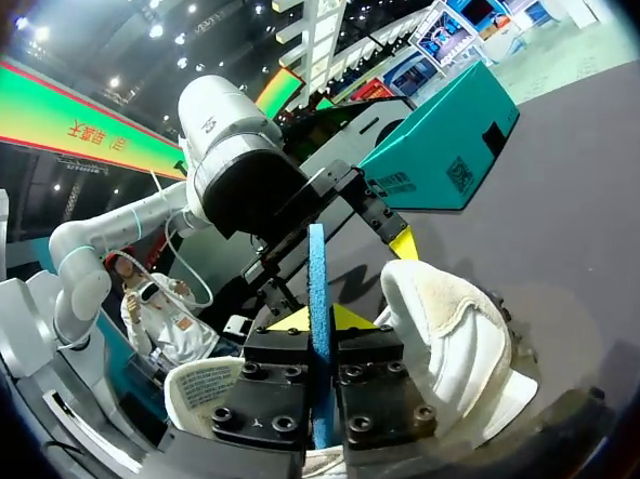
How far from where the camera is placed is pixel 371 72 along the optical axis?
6.10m

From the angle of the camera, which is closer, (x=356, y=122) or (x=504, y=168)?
(x=504, y=168)

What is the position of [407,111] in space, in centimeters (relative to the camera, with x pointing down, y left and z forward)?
(-165.9, -115.3, 251.8)

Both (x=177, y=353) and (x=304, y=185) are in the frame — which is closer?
(x=304, y=185)

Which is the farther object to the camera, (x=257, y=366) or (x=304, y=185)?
(x=304, y=185)

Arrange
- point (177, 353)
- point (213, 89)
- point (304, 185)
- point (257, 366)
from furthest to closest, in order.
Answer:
1. point (177, 353)
2. point (213, 89)
3. point (304, 185)
4. point (257, 366)

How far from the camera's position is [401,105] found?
2493 mm

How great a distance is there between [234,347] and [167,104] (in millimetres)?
6098

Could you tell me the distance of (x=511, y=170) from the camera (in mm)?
232

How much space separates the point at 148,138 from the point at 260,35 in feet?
13.58

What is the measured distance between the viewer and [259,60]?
201.23 inches

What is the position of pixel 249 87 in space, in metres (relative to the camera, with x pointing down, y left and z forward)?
(-4.639, 2.199, 5.683)

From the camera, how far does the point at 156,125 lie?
14.502ft

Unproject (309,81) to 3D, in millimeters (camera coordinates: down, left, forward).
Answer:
(-5211, 381, 6308)

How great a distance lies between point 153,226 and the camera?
519 millimetres

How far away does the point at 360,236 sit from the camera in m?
0.64

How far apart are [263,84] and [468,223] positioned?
7740mm

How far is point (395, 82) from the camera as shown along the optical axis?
5730 mm

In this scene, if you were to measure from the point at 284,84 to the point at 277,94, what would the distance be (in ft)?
1.30

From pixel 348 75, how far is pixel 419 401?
8483 millimetres

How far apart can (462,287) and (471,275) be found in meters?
0.15

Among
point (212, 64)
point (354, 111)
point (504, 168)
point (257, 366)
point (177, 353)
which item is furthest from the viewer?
point (212, 64)

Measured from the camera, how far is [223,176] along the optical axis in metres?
0.13
